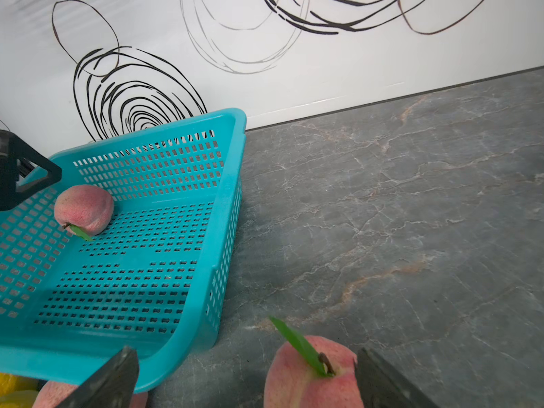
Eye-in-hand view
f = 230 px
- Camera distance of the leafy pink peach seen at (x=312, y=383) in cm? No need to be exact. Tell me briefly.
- It's about 13 centimetres away.
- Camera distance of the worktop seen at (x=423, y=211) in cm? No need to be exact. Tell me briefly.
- It's about 26 centimetres away.
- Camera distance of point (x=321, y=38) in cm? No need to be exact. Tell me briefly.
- It's about 38 centimetres away.
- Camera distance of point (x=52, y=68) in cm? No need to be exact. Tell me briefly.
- It's about 42 centimetres away.
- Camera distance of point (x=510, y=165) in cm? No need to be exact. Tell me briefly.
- It's about 27 centimetres away.
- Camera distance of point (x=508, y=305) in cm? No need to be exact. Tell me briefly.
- It's about 19 centimetres away.
